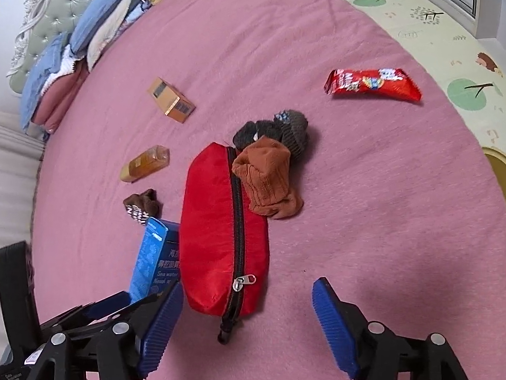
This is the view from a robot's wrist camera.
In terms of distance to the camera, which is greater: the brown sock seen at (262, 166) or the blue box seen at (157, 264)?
blue box
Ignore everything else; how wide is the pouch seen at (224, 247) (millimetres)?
94
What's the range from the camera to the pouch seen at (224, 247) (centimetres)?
22.7
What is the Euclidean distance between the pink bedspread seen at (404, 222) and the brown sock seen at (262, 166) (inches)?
5.4
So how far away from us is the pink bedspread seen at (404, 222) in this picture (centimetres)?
17.3
